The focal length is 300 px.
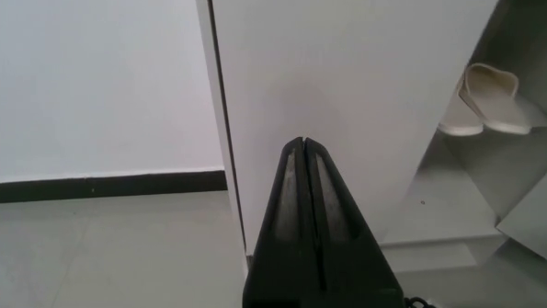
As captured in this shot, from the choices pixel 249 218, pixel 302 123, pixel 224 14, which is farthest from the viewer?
pixel 249 218

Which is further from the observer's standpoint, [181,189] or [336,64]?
[181,189]

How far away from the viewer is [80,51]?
21.00 inches

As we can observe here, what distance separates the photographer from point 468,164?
0.64 meters

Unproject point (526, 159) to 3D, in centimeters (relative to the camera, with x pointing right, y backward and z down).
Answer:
(42.2, -49.3, 0.9)

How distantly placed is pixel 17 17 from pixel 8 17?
0.01m

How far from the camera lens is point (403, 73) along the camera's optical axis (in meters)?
0.29

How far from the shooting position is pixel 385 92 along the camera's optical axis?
29.9cm

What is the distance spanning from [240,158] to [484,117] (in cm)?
35.2

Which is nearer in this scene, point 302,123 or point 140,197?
point 302,123

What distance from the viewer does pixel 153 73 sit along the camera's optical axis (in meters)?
0.57

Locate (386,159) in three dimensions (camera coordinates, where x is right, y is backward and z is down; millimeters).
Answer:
(138, -367, 7)

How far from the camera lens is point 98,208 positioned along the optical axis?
747mm

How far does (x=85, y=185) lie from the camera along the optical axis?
2.422 feet

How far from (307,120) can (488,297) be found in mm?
585

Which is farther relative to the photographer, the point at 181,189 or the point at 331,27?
the point at 181,189

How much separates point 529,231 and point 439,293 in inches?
8.16

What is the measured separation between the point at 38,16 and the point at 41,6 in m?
0.02

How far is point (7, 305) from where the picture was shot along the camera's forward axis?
1.959 ft

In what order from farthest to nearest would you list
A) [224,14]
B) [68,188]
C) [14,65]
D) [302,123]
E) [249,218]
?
[68,188]
[14,65]
[249,218]
[302,123]
[224,14]

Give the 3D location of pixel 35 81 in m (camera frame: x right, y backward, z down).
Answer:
(-0.440, -0.566, -0.134)

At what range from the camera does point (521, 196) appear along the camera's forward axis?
0.50 meters

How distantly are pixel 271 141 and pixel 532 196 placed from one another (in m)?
0.45
